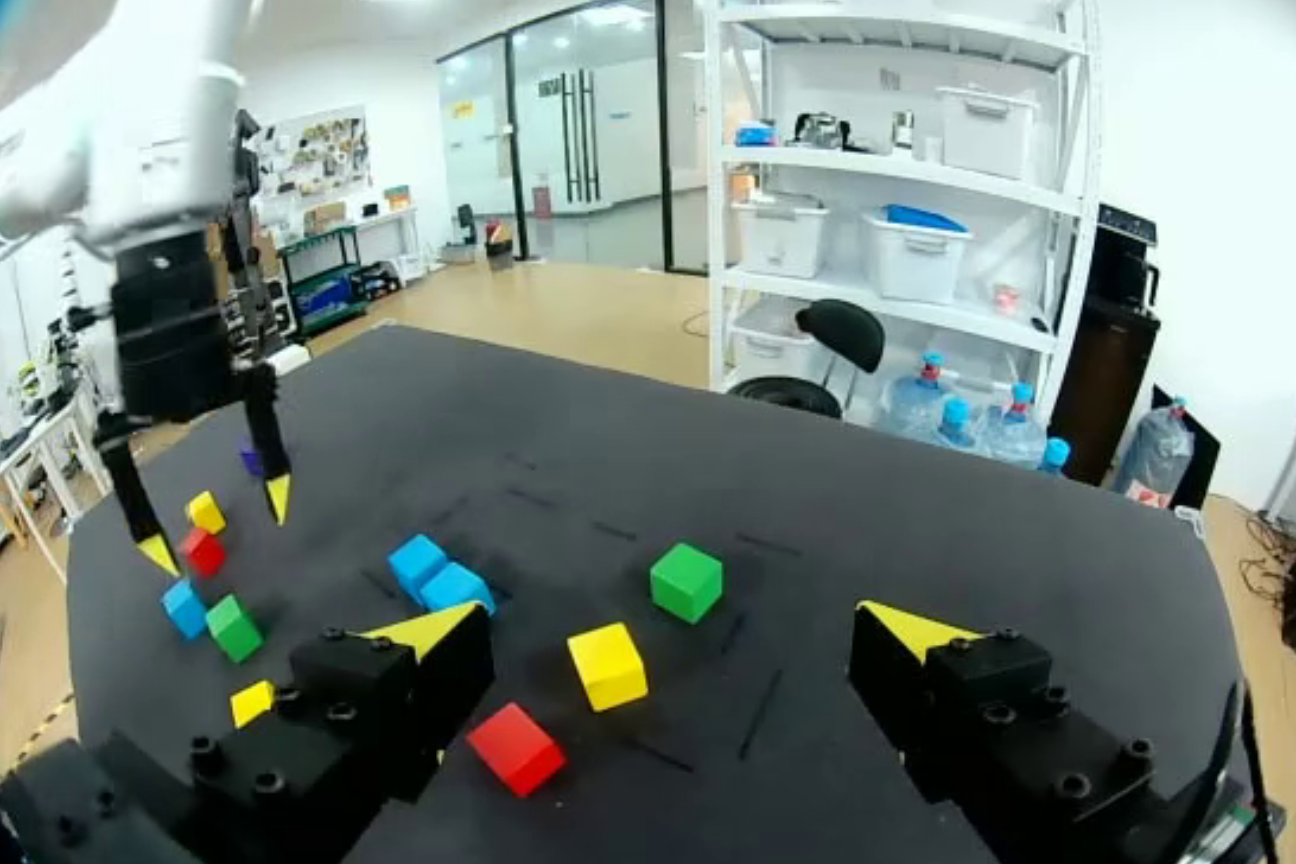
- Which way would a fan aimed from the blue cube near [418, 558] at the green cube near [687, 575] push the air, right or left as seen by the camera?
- Right.
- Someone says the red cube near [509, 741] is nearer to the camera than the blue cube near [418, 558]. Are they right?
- Yes.
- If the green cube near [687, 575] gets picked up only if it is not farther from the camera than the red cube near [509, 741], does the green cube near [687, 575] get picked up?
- No.
